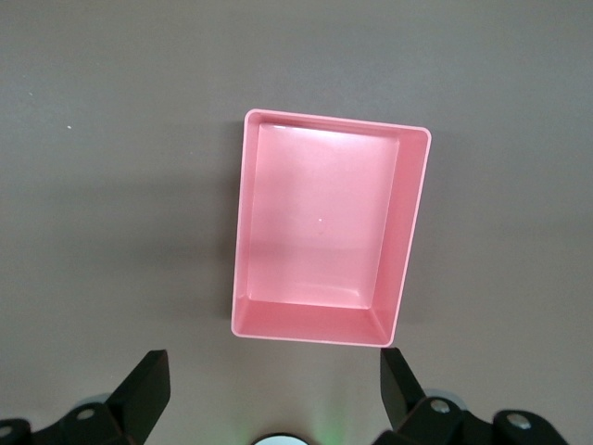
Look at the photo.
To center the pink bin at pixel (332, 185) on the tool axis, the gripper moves seven centimetres to the right and seven centimetres up.
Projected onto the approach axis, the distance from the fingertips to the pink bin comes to forty-two centimetres.
